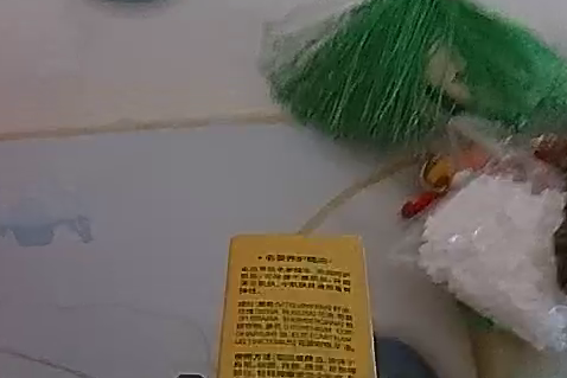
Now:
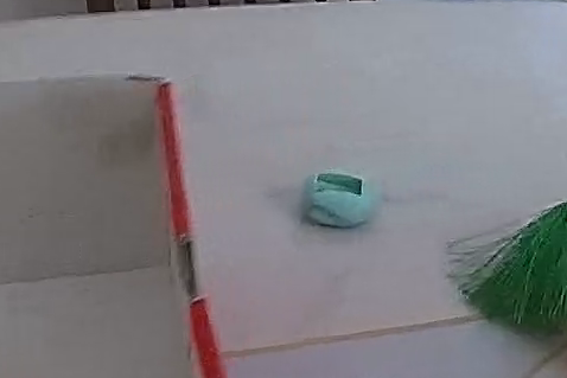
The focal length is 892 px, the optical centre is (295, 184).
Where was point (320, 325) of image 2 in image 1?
[77, 111]
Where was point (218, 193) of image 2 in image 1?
out of view
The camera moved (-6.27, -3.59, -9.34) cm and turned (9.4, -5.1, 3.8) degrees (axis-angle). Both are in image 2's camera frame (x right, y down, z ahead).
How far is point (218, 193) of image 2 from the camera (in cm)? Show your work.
Match in image 1: out of view, so can't triangulate
Depth: about 48.3 cm
